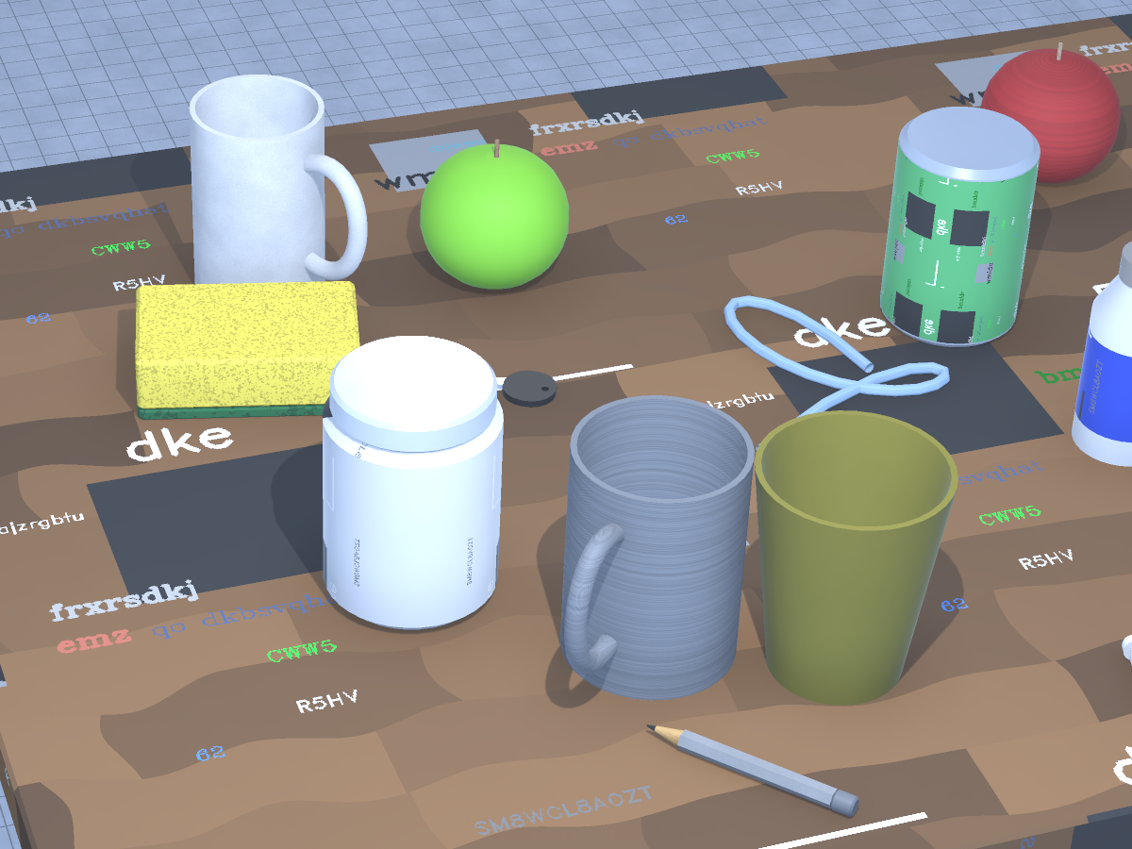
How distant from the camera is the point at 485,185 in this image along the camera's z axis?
1660mm

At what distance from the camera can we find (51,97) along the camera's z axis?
11.917ft

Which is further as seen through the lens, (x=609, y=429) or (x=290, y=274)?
(x=290, y=274)

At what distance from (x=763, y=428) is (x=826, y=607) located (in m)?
0.232

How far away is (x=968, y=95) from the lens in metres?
1.904

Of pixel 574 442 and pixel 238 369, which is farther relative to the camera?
pixel 238 369

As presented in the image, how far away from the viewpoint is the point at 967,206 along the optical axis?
1622 mm

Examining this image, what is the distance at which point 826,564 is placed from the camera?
1374 mm

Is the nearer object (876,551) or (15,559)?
(876,551)

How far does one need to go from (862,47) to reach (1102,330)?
2.290 meters

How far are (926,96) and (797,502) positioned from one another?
1.729 ft

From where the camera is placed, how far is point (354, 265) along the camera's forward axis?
1649 millimetres

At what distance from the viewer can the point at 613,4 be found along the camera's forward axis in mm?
3878

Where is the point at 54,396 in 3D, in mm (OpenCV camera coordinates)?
(-262, -14, 1606)

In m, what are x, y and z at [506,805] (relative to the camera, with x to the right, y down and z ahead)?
(-0.026, 0.166, 1.368)

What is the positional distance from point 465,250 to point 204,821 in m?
0.422

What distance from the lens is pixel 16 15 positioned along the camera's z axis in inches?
149.26
